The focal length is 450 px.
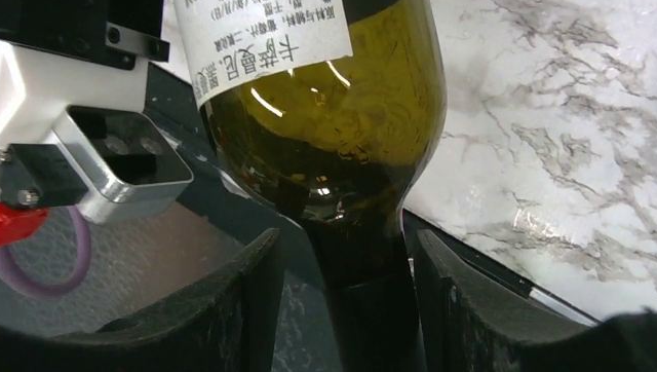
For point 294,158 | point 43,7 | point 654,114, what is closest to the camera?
point 294,158

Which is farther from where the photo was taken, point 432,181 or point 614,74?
point 432,181

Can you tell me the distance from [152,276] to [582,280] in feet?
1.556

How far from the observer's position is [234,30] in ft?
0.352

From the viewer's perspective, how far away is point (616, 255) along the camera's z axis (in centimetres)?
36.4

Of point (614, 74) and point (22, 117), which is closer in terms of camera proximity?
point (22, 117)

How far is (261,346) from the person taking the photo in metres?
0.116

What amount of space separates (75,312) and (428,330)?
25.18 inches

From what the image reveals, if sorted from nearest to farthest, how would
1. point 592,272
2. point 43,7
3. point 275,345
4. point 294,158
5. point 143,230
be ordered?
point 294,158
point 43,7
point 592,272
point 275,345
point 143,230

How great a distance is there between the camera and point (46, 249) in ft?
2.003

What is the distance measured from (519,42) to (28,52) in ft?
1.107

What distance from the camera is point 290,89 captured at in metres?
0.108

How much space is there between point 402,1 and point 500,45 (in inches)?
11.41

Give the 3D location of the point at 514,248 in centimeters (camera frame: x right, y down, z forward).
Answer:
(17.1, 5.7, 39.5)

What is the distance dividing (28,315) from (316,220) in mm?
698

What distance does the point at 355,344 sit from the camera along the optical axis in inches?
5.11

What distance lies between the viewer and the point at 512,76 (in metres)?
0.365

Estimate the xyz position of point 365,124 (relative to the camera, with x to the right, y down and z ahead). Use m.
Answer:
(0.010, -0.015, 0.112)

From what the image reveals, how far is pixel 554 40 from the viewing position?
0.347 m

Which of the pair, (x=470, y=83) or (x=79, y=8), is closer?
(x=79, y=8)

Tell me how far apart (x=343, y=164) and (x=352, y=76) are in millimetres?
22

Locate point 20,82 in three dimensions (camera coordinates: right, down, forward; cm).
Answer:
(-10.2, -3.4, 15.5)

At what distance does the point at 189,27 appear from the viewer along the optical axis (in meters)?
0.117
